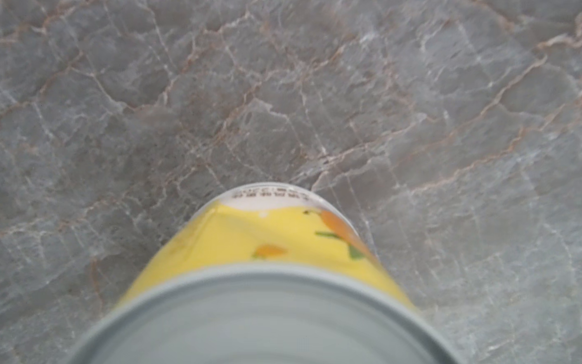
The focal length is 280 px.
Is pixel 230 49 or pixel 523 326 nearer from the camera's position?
pixel 230 49

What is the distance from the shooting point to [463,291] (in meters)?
0.112

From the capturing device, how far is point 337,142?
0.324 feet

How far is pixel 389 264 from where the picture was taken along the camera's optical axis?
0.353ft

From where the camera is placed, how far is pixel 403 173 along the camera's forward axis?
10.2 centimetres

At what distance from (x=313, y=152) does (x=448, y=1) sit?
0.200 feet

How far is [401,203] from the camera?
10.4cm

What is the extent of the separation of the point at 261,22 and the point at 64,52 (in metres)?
0.066

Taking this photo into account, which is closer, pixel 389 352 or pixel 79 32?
pixel 389 352

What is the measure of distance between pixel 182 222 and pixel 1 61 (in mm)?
79

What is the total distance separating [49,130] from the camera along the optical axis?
0.090 m

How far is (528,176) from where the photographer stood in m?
0.106

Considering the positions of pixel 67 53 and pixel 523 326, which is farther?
pixel 523 326

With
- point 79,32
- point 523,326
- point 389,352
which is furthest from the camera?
point 523,326

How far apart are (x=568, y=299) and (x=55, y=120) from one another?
197 millimetres

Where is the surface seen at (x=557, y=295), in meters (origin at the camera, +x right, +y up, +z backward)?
(0.099, -0.040, -0.115)

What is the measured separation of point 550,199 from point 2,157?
195mm

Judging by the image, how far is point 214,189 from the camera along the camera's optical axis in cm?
9.8

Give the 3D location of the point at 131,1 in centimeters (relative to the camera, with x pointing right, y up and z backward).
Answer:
(-5.2, 5.5, -8.6)

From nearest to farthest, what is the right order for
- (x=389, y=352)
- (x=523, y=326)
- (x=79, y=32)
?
(x=389, y=352)
(x=79, y=32)
(x=523, y=326)

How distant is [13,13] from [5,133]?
37 millimetres

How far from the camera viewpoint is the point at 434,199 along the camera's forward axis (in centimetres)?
10.5

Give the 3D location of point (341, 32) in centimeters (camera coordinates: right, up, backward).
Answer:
(1.6, 4.6, -9.3)
